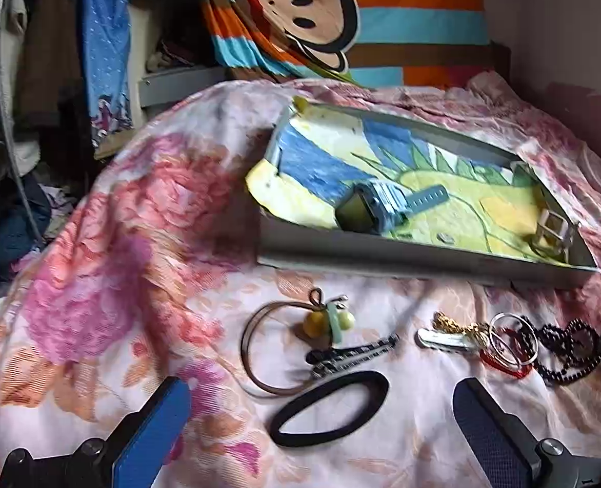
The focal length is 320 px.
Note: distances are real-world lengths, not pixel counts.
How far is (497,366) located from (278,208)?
0.196 meters

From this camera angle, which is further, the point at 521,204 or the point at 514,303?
the point at 521,204

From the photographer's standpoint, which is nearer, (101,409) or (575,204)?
(101,409)

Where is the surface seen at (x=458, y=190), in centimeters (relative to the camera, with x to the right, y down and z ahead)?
(18.4, -6.9, 33.6)

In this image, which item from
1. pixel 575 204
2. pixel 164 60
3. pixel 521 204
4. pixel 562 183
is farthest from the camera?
pixel 164 60

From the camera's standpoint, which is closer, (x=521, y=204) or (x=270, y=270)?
(x=270, y=270)

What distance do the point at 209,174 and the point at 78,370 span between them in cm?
24.1

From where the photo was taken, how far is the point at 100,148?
2.734ft

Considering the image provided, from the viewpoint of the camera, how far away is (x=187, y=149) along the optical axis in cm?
37.8

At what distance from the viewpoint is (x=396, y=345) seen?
0.576 feet

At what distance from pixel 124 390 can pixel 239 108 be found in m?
0.436

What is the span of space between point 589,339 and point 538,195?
0.227 meters

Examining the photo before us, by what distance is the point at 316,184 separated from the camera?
0.984 feet

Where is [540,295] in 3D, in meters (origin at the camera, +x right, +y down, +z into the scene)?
(0.230, 0.041, 0.236)

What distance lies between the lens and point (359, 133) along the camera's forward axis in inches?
15.62

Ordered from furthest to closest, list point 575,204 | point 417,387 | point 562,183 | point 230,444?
1. point 562,183
2. point 575,204
3. point 417,387
4. point 230,444

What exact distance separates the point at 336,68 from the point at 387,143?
1.189 m

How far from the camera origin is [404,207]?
0.711 feet

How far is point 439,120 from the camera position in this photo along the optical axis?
87.0 cm

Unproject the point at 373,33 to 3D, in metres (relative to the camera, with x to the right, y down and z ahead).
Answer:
(0.335, -1.079, 1.298)

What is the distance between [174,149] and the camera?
38.6 centimetres

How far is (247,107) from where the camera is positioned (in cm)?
46.3

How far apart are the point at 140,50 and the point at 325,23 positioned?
2.781ft
